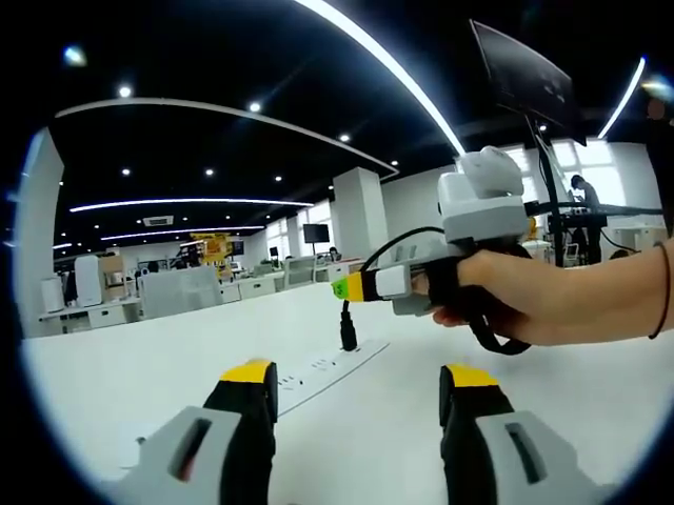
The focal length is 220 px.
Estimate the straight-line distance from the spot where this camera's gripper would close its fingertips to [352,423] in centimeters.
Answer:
6.0

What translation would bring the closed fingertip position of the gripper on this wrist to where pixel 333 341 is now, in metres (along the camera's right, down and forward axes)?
(-0.025, 0.058, 0.153)

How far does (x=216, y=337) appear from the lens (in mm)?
315

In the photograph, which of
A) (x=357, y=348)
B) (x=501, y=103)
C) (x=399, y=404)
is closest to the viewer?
(x=399, y=404)

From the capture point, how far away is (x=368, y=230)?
3.95 m

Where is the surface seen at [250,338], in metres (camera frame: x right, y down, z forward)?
(-0.166, 0.126, 0.310)

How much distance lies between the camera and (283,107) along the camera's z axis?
2247mm

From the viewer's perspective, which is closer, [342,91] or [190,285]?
[190,285]

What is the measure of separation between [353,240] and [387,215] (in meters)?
1.60

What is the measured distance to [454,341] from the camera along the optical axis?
8.56 inches

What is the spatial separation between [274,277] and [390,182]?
406.9 cm

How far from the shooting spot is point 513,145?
10.080 ft

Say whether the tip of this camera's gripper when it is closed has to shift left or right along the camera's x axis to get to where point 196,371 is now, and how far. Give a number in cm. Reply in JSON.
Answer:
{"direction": "left", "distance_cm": 18.3}

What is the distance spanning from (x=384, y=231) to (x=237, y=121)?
329.2 centimetres

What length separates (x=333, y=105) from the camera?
2398 millimetres

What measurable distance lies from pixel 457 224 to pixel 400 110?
3292 mm

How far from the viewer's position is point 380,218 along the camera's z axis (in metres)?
4.30

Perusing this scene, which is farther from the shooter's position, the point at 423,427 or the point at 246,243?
the point at 246,243

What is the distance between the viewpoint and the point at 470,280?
0.14 metres

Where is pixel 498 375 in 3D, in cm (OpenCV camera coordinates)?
(11.7, 9.5, 13.4)

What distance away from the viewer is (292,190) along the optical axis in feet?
16.58

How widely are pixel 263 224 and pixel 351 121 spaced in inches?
156.61

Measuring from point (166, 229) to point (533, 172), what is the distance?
8769 millimetres

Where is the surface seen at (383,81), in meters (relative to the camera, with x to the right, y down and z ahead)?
(0.350, -2.103, 1.997)

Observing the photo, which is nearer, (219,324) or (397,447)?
(397,447)

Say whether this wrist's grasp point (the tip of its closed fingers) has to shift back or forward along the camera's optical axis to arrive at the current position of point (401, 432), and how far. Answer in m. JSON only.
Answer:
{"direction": "back", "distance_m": 0.021}

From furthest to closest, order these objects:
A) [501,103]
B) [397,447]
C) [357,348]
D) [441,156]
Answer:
[441,156] → [501,103] → [357,348] → [397,447]
